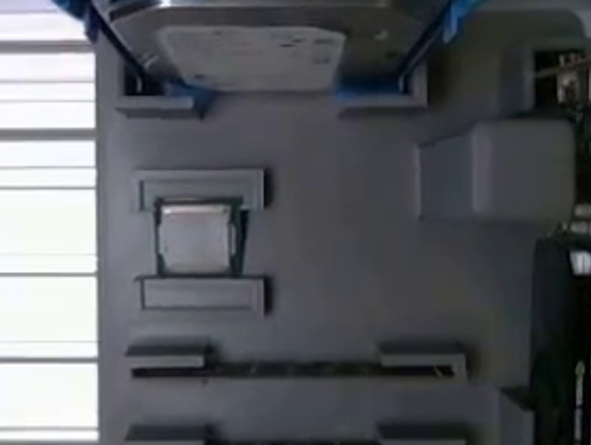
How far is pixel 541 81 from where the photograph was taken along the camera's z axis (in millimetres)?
334

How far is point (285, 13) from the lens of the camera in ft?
0.773

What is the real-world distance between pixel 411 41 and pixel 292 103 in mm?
103

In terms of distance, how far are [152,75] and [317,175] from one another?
3.46 inches

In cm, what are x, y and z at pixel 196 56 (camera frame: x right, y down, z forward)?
(-3.4, -5.7, 28.7)

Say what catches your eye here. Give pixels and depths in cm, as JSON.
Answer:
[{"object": "expansion card", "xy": [566, 356], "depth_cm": 30.7}, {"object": "grey fixture plate", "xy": [307, 248], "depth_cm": 37.0}]

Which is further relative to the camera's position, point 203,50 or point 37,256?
point 37,256

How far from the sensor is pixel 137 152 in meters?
0.366

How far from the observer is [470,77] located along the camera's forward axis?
372 millimetres

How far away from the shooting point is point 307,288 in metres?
0.370

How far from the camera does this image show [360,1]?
0.228 metres

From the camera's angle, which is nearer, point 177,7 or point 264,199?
point 177,7

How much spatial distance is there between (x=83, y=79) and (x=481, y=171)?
20.6 centimetres

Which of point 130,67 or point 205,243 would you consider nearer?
point 130,67

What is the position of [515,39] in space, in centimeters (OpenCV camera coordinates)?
(9.7, -8.1, 37.4)

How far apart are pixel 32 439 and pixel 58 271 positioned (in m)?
0.077

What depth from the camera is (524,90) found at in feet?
1.107

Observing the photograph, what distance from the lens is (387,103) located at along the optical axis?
0.334 metres
